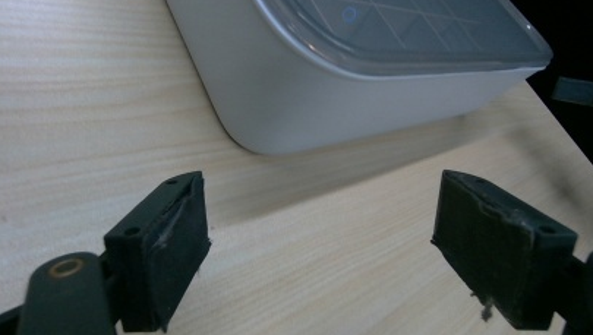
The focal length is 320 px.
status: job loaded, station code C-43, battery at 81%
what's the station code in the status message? the station code is C-43.
I need to know which of point (420, 125) and the box at (338, 84) is farther from the camera. Answer in a sentence. Point (420, 125) is the farther one.
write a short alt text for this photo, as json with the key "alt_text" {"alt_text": "two black gripper fingers over a pale wood-grain surface, near a grey rounded object with a clear top"}
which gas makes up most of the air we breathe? nitrogen makes up most of it, at about 78 percent.
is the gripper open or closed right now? the gripper is open, with a wide gap between its two fingers.
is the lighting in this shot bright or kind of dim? it's kind of dim, with soft shadows on the surface.
